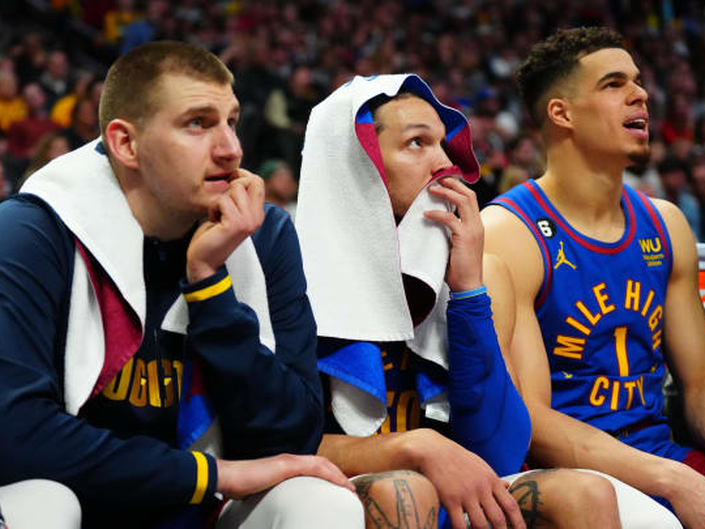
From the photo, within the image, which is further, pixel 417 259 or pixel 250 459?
pixel 417 259

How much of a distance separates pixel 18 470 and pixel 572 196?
2.99 metres

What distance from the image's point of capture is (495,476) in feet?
16.8

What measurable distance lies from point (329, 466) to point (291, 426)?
0.58ft

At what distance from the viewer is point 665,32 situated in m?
36.0

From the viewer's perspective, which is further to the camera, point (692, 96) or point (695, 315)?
point (692, 96)

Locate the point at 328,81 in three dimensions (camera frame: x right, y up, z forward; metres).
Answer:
(-0.28, 2.15, 24.78)

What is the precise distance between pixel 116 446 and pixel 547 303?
2.28 m

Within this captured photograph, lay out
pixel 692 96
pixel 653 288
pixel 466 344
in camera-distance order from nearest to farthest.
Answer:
pixel 466 344, pixel 653 288, pixel 692 96

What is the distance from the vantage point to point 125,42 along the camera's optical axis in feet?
84.5

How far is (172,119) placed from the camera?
4.92 metres

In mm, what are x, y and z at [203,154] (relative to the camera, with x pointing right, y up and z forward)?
(-350, 257, 4938)

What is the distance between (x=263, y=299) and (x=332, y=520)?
879 millimetres

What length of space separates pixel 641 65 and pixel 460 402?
28803 mm

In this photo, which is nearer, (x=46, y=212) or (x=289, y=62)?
(x=46, y=212)

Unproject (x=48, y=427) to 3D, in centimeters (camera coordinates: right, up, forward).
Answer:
(-62, -33, 432)

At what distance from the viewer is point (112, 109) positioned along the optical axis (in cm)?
507

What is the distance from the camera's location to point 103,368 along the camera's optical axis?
4.69 metres

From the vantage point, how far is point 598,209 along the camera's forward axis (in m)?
6.90

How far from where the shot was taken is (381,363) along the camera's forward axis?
5716 mm

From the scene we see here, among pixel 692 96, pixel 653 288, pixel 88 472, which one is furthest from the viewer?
pixel 692 96

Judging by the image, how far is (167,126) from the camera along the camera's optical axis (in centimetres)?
492

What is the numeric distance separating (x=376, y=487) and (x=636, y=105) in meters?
2.60
